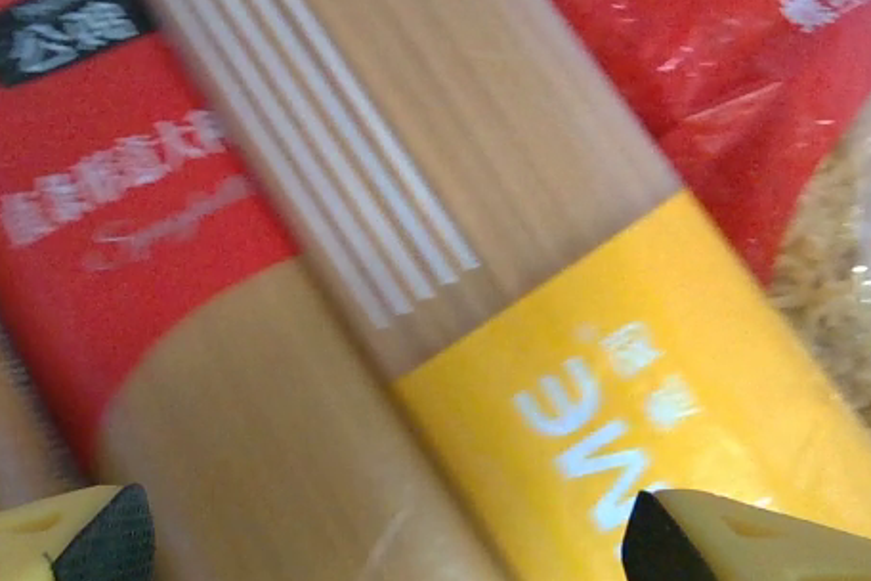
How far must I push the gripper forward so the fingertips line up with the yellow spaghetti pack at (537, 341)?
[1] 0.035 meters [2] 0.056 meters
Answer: [2]
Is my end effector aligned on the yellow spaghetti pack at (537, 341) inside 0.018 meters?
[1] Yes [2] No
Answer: [2]
